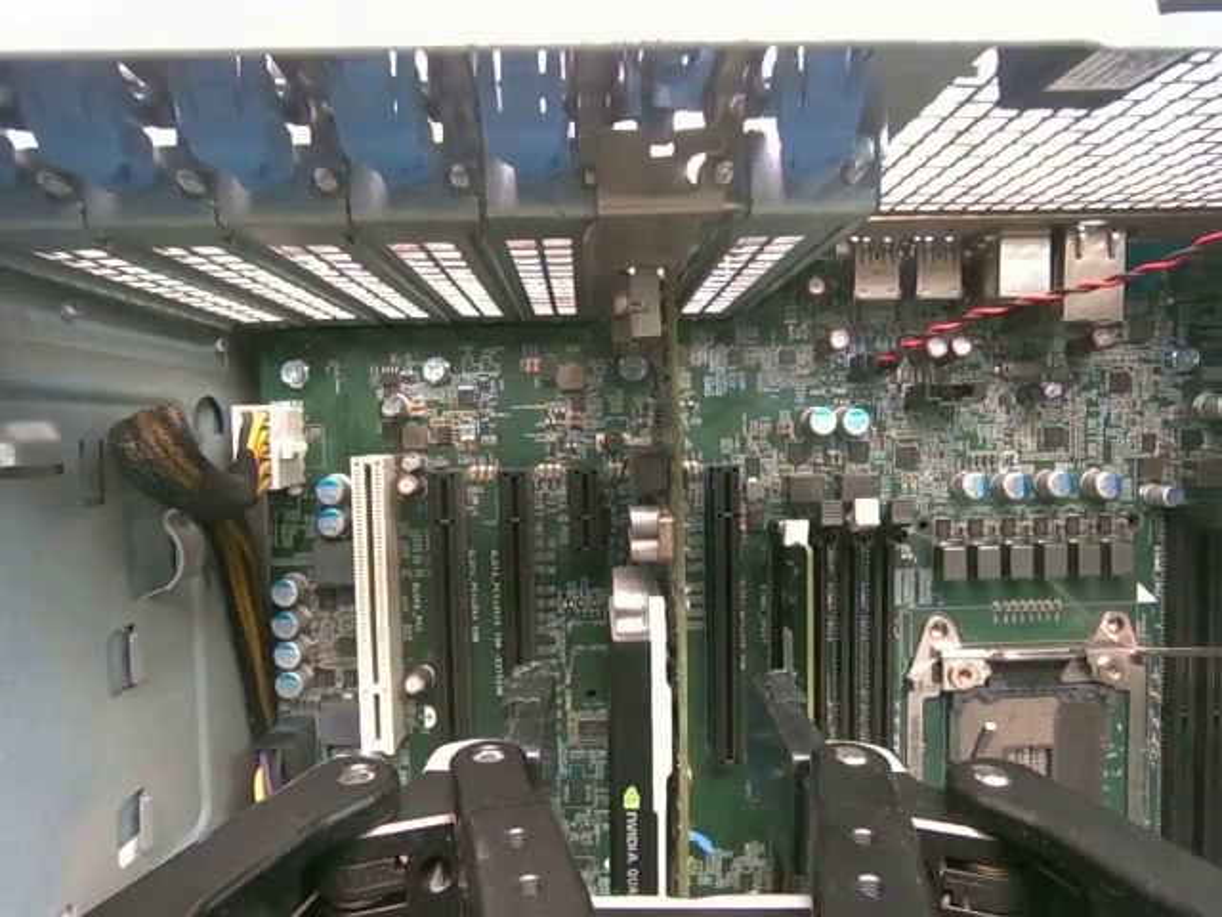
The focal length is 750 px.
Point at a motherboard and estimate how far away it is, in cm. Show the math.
Pixel: (927, 535)
Edge pixels: (274, 601), (1164, 556)
Span in pixels = sqrt((1164 - 274)^2 + (601 - 556)^2) = 891 px
True span ≈ 27.1 cm
Distance = focal length * true span / span in pixels = 750 * 27.1 / 891 = 22.8 cm
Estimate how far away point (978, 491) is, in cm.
22.3
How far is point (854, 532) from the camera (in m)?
0.219
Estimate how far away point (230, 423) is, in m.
0.217
